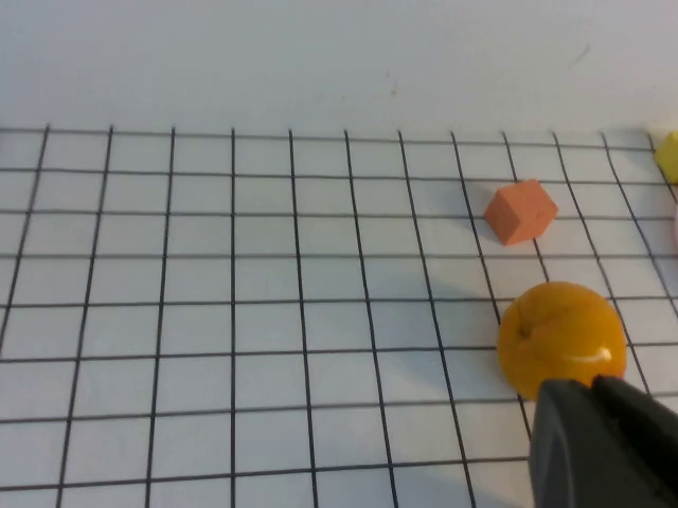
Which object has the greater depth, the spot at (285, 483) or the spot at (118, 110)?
The spot at (118, 110)

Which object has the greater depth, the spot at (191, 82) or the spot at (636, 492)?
The spot at (191, 82)

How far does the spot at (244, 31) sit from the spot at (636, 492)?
46.3 cm

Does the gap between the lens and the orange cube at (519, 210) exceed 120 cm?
No

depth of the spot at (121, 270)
48.6 cm

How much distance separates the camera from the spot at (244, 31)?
48.2 cm

